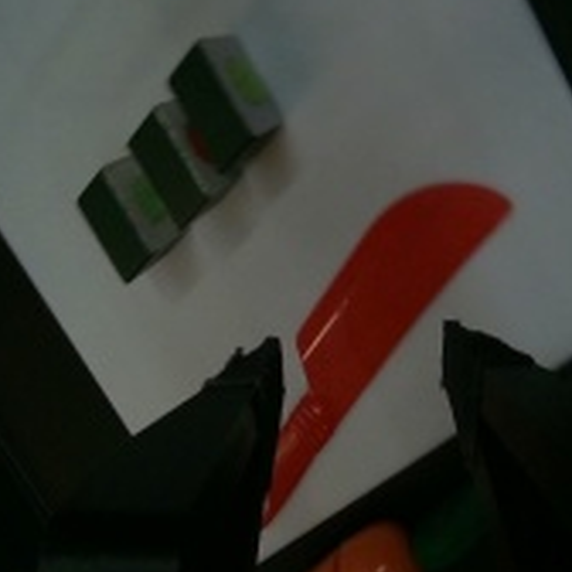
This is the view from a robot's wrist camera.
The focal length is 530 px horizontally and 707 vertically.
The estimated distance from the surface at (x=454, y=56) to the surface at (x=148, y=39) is 138 mm.
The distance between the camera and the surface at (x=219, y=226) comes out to 265 mm.
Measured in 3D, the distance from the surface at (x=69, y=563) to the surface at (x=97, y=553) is 4 mm.
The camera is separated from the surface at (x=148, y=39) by 250 mm.
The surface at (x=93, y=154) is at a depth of 277 mm.
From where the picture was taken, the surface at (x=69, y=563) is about 73 mm away.
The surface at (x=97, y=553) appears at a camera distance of 73 mm.
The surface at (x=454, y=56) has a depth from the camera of 209 mm.
